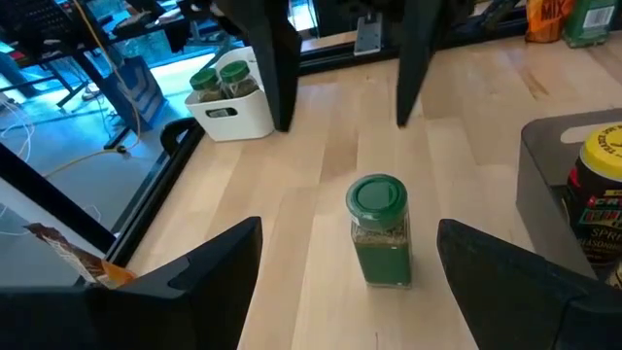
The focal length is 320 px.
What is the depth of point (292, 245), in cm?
35.3
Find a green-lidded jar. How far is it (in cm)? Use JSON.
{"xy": [376, 197], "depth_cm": 22.9}
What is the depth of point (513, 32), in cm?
53.0
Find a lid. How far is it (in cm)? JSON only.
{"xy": [234, 72], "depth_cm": 46.6}
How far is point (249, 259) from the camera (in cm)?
9.1
